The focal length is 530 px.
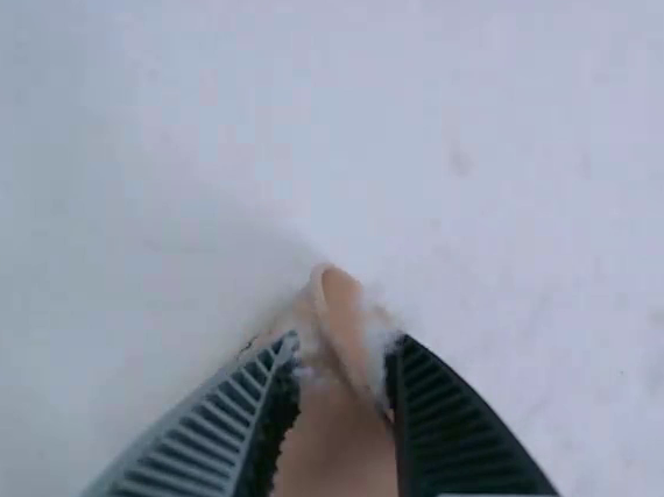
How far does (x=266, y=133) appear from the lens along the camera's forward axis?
167 mm

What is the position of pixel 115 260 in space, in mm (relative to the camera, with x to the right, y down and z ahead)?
(-72, 4, 176)

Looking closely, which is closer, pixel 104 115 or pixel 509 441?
pixel 509 441

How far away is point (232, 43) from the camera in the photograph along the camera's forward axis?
16.5 centimetres

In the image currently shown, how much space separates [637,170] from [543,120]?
0.104 ft

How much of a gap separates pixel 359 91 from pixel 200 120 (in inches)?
2.01

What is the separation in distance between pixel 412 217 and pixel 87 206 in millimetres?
107

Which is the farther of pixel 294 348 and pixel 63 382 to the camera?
pixel 63 382

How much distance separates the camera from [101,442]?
0.182 m

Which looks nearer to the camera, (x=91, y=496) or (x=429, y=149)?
(x=91, y=496)

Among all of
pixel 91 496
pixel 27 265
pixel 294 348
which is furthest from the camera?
pixel 27 265

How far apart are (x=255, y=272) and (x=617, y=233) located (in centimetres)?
11.3

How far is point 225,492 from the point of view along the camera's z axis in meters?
0.086

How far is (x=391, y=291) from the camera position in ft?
0.559

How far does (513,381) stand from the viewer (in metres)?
0.171

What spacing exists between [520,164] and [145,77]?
0.396ft

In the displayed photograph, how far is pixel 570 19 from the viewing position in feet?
0.507

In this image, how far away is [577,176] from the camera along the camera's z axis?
0.530 feet

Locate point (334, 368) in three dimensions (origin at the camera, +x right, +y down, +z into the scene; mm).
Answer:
(1, 29, 126)

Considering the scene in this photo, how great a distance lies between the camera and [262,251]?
171 mm

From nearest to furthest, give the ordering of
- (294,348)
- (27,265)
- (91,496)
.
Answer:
(91,496) < (294,348) < (27,265)

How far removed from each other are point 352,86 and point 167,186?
6.8 cm

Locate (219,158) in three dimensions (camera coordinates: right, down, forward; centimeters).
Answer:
(-3.6, -2.9, 16.9)
